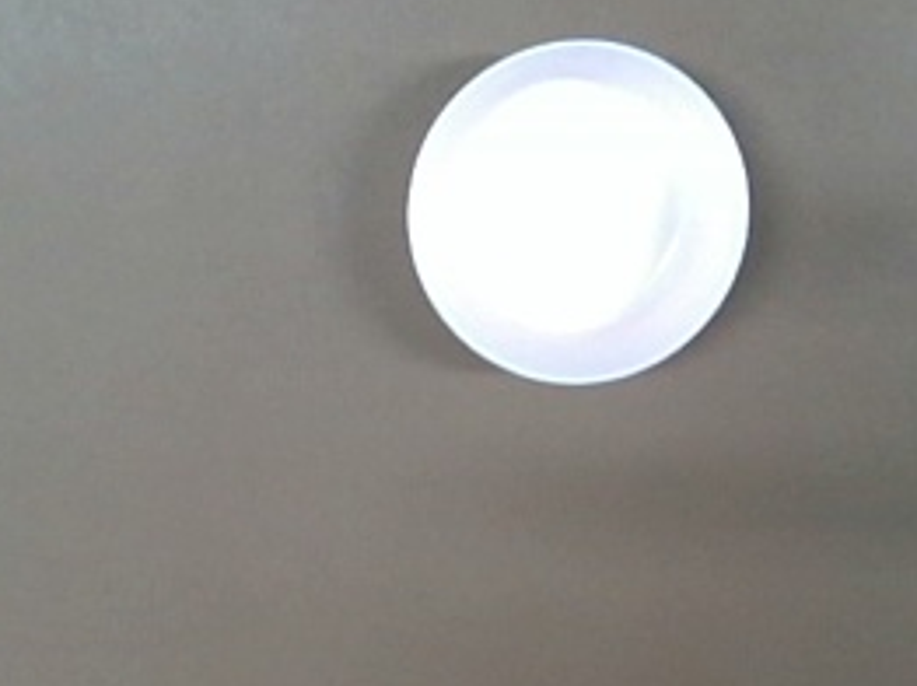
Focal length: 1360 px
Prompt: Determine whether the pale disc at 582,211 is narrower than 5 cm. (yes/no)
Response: no

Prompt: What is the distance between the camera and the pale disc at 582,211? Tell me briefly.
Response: The pale disc at 582,211 has a depth from the camera of 51.3 cm.

